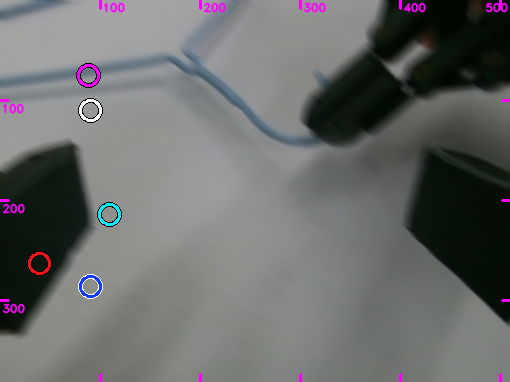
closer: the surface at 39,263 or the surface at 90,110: The surface at 39,263
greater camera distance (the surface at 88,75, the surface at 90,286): The surface at 88,75
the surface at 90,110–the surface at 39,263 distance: 13 cm
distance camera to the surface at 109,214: 15 cm
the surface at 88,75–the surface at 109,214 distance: 9 cm
